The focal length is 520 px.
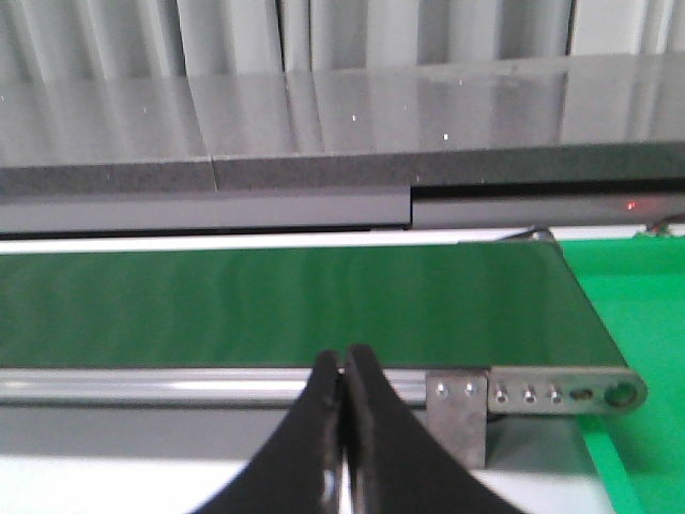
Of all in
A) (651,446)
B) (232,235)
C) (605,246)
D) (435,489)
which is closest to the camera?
(435,489)

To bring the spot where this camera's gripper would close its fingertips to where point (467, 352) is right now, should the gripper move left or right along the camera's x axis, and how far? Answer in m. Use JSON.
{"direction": "right", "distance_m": 0.068}

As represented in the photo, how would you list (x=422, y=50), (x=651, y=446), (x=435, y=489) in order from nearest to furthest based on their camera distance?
(x=435, y=489), (x=651, y=446), (x=422, y=50)

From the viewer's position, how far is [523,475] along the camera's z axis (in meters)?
0.306

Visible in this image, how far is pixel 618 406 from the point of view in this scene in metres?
0.283

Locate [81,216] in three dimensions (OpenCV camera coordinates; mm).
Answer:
(-319, -35, 636)

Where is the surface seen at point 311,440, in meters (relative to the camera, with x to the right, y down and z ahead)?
(-0.005, 0.029, 0.078)

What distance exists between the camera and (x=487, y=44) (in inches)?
44.08

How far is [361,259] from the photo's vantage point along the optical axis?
1.345 ft

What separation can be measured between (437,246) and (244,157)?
0.263 meters

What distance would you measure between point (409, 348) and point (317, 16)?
0.963 meters

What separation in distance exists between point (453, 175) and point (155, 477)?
399mm

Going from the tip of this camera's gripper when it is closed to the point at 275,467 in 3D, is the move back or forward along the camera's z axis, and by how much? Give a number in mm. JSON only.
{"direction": "back", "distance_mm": 46}

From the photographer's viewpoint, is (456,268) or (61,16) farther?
(61,16)

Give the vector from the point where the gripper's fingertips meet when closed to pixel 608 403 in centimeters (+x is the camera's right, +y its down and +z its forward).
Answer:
(13.9, 5.2, 16.5)

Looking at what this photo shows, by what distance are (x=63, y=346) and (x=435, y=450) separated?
0.329 meters

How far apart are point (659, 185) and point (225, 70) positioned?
0.928 meters

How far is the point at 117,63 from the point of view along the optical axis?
1.170 metres

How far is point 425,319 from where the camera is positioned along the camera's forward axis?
333 mm

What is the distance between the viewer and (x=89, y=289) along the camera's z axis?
0.402 m

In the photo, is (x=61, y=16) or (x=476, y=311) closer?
(x=476, y=311)

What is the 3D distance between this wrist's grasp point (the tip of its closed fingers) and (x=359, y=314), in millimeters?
229

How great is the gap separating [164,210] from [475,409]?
458 mm

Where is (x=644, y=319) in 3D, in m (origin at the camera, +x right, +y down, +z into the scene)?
(0.238, 0.059, 0.422)

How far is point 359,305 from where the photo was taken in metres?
0.355

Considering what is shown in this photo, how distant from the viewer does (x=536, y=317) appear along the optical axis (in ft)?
1.066

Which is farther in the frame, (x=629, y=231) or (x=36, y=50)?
(x=36, y=50)
